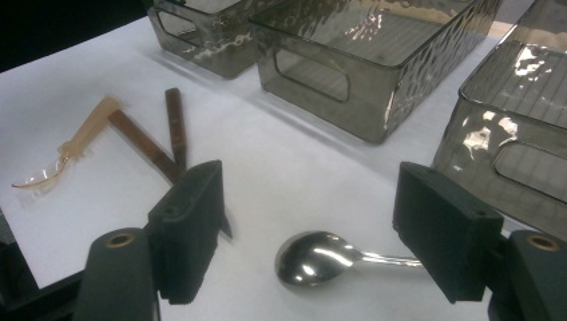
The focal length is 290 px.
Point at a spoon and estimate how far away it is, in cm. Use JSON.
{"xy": [71, 149], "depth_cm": 27.6}
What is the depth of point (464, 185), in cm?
20.5
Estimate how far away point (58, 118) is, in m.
0.320
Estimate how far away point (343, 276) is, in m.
0.183
